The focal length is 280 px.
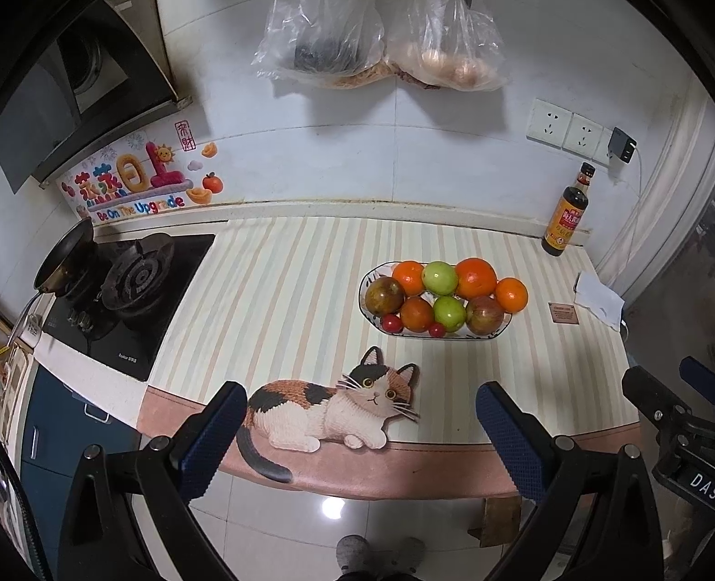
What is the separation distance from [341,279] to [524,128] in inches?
18.92

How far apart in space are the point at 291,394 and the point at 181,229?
0.59m

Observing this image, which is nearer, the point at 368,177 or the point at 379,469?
the point at 379,469

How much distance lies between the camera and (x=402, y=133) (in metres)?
0.48

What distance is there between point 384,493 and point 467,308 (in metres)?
0.31

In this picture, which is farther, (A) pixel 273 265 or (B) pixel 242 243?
(B) pixel 242 243

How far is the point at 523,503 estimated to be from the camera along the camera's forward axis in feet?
2.14

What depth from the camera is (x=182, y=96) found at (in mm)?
405

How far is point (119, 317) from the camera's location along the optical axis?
49.6 cm

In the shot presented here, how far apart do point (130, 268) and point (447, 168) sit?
813 millimetres

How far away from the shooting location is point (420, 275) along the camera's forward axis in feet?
1.54

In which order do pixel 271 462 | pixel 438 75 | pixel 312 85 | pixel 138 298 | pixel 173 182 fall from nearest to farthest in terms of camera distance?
pixel 438 75, pixel 271 462, pixel 312 85, pixel 138 298, pixel 173 182

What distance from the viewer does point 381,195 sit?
60.6cm

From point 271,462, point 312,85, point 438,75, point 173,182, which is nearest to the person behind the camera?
point 438,75

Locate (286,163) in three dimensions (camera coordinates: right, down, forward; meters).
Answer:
(-0.156, -0.280, 0.558)

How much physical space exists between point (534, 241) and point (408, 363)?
1.517 feet

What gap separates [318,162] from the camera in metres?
0.55

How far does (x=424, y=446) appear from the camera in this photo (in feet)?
1.14

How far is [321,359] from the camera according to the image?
0.44m

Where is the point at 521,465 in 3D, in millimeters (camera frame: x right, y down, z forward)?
(53, 56, 66)

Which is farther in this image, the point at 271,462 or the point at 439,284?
the point at 439,284

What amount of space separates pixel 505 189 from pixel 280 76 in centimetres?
50.9

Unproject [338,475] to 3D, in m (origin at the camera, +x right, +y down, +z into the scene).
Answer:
(-0.028, 0.257, 0.328)
